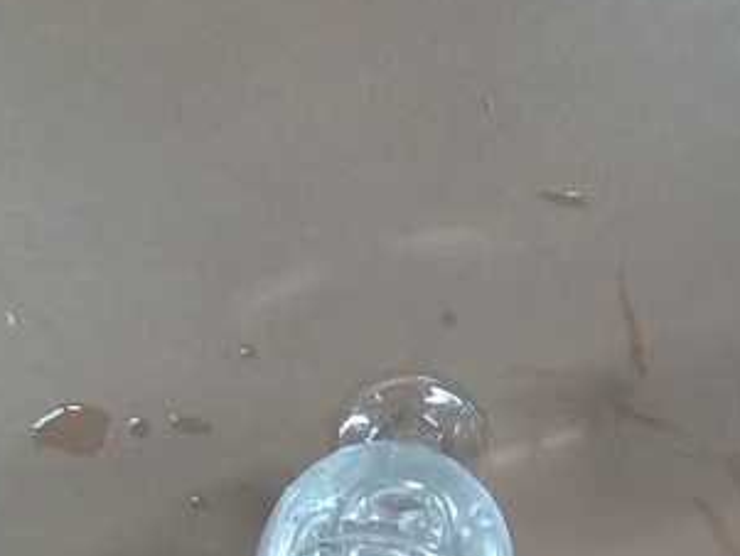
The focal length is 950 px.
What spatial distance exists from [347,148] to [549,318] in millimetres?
116

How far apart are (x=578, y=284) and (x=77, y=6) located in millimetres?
250

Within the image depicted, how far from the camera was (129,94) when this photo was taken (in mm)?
429

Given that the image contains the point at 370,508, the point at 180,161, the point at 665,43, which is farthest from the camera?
the point at 180,161

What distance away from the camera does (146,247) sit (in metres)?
0.434

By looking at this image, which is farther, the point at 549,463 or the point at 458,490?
the point at 549,463

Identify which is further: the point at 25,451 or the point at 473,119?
the point at 25,451

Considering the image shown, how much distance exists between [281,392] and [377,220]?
0.089 meters

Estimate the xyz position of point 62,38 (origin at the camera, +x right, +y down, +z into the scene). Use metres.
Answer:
(-0.133, -0.104, 0.430)

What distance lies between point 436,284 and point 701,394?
0.129m

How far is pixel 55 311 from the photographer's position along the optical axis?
441mm

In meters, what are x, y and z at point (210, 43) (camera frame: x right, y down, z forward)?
(-0.068, -0.101, 0.423)

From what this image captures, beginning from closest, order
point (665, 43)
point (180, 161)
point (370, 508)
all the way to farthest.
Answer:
point (370, 508) < point (665, 43) < point (180, 161)

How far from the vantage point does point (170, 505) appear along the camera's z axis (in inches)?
17.45

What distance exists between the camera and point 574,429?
0.421m

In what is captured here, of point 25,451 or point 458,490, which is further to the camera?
point 25,451

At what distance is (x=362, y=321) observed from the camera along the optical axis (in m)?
0.427

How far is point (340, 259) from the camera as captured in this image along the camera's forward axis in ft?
1.395

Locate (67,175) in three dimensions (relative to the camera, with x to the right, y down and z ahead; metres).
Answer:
(-0.133, -0.045, 0.435)

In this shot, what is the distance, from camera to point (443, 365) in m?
0.424

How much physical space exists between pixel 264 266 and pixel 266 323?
0.025 m

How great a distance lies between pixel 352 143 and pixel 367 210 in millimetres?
29

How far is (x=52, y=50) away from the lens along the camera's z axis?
1.414 feet
